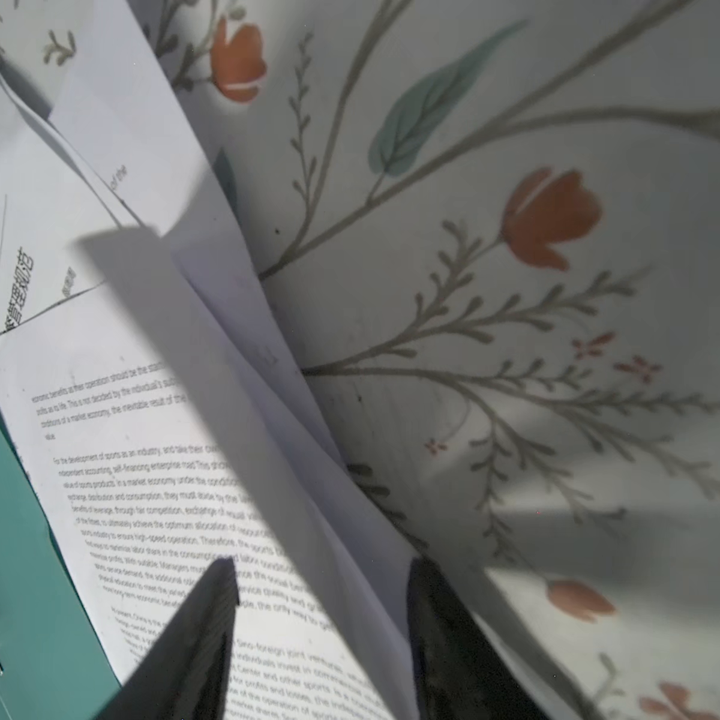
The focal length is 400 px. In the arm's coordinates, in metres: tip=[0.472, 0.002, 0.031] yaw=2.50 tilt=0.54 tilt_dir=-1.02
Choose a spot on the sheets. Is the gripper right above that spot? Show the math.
Sheets: at (141, 468)
Where the gripper would land: (347, 538)
Gap right in the image ≈ -0.084 m
Gap up in the image ≈ -0.005 m, after correcting for the viewing angle (in raw pixels, the point is above the landing spot)
Image right, in the arm's axes = (cos(yaw), sin(yaw)) = (cos(2.50), sin(2.50)) = (-0.801, 0.598)
Image up, in the arm's axes = (-sin(yaw), cos(yaw)) = (-0.598, -0.801)
Move = gap right · image right + gap up · image up = -0.084 · (-0.801, 0.598) + (-0.005) · (-0.598, -0.801) = (0.070, -0.046) m
New position = tip + move = (0.472, 0.002) + (0.070, -0.046) = (0.542, -0.044) m
Length of the move = √(0.070² + (-0.046)²) = 0.084 m
Lined up (within 0.02 m)? 0.084 ≥ 0.02, so no
